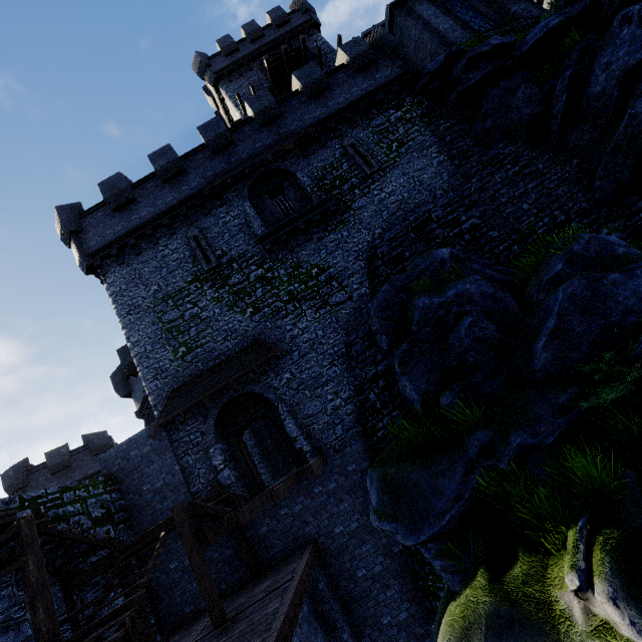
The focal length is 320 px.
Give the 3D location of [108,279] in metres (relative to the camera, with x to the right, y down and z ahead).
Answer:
(-10.69, -2.10, 16.17)

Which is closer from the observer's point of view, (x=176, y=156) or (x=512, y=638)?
(x=512, y=638)

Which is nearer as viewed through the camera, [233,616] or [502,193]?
[233,616]

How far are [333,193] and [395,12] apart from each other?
13.1 metres

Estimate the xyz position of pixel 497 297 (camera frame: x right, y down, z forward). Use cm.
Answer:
(526, -70, 959)

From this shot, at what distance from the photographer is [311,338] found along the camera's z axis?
14.0m

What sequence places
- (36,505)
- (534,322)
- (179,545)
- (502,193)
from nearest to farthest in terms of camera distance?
(534,322)
(36,505)
(179,545)
(502,193)

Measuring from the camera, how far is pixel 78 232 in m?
16.7

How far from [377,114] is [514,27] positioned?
8.45 m

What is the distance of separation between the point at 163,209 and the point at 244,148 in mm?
5302

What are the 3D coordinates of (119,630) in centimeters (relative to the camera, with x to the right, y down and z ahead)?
(-415, 639, 663)

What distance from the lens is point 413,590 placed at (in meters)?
10.8

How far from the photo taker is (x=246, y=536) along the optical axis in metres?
11.9

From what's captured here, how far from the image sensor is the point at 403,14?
18875 millimetres

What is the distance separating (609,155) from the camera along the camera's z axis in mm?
12555

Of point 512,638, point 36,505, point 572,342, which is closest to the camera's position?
point 512,638

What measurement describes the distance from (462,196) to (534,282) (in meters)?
6.69

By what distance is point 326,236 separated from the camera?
50.3ft

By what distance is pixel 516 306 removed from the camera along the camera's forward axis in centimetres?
962

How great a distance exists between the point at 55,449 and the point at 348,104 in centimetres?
3290

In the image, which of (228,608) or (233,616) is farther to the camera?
(228,608)

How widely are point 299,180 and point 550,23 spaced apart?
42.5 ft

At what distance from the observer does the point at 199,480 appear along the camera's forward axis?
12828mm
